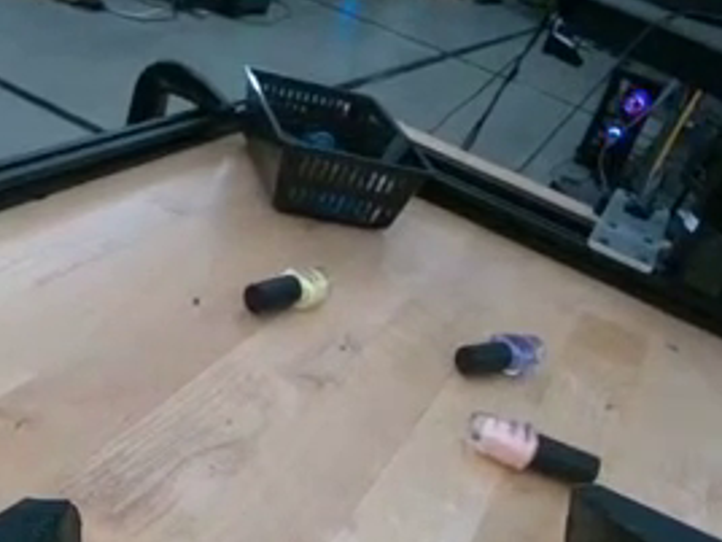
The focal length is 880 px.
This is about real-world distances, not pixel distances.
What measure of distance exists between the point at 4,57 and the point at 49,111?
1.605ft

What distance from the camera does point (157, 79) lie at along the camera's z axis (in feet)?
2.246

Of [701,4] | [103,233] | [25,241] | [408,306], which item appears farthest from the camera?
[701,4]

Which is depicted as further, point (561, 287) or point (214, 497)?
point (561, 287)

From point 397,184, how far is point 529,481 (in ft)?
0.819

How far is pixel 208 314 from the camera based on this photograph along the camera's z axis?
449 mm

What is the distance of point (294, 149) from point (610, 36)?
81.1 centimetres

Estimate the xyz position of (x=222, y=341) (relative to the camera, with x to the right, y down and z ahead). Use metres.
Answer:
(-0.070, 0.035, 0.430)

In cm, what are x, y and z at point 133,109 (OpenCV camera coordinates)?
(-18.5, -13.0, 70.2)

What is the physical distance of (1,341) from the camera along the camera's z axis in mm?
366

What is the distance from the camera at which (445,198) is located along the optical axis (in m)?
0.717

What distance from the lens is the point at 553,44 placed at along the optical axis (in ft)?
4.674

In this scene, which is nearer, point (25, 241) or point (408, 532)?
point (408, 532)

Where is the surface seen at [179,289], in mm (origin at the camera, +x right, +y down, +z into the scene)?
(-98, 10, 461)

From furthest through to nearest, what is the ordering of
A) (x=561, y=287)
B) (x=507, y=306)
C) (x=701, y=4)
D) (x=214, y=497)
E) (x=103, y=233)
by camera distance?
(x=701, y=4) → (x=561, y=287) → (x=507, y=306) → (x=103, y=233) → (x=214, y=497)

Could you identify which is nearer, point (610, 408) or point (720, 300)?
point (610, 408)

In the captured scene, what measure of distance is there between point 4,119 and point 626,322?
8.325ft

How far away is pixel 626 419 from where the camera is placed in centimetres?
50.5

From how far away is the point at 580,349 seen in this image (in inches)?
22.41

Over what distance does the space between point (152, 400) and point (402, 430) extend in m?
0.122

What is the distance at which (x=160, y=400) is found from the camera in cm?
36.9

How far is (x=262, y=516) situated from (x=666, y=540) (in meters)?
0.259

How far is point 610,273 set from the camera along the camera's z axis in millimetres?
685
